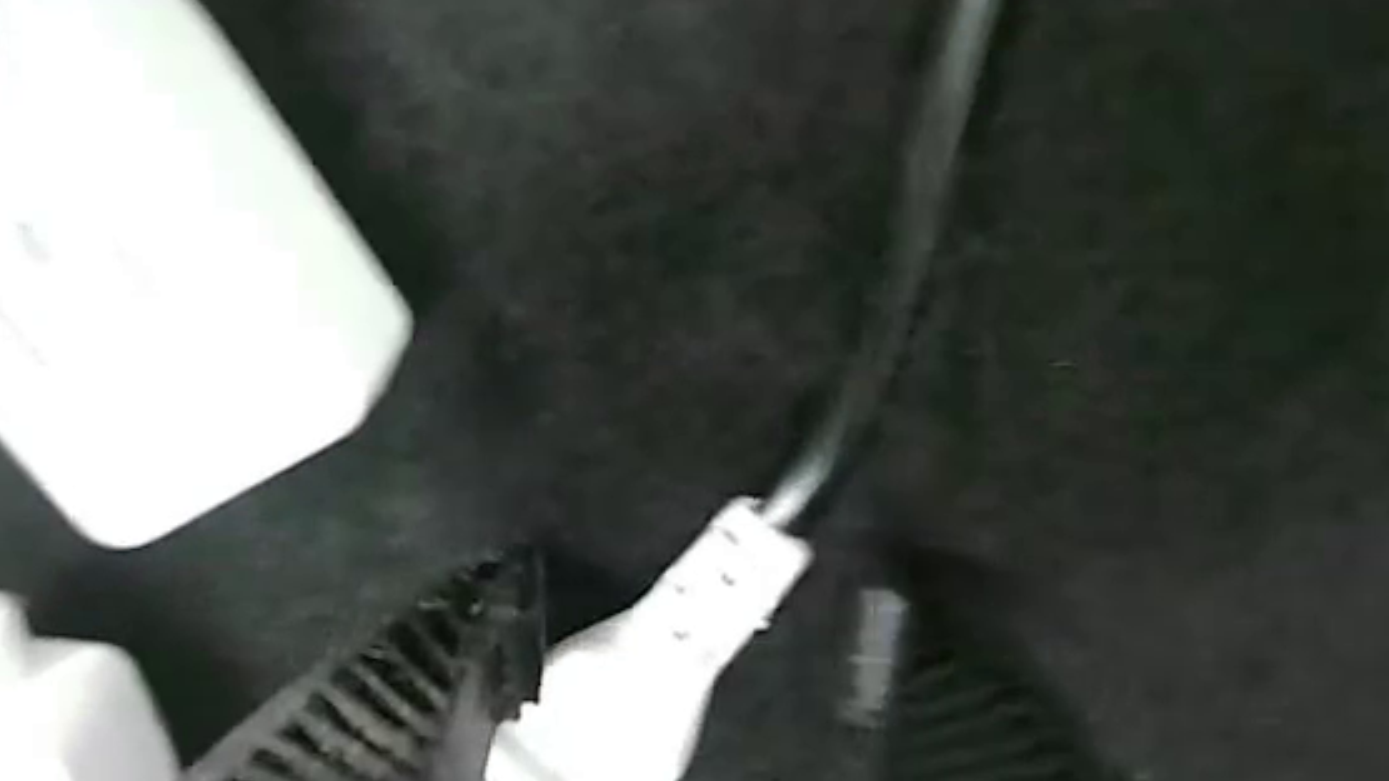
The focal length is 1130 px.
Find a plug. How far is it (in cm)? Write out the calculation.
Position in the image: (591, 759)
Endpoints: (543, 674), (692, 756)
Apparent span = sqrt((692 - 543)**2 + (756 - 674)**2) = 170 px
Actual span ~ 1.9 cm
Distance = focal length * actual span / apparent span = 1130 * 1.9 / 170 = 12.6 cm
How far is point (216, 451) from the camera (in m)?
0.105
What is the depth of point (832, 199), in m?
0.104
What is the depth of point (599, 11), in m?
0.097
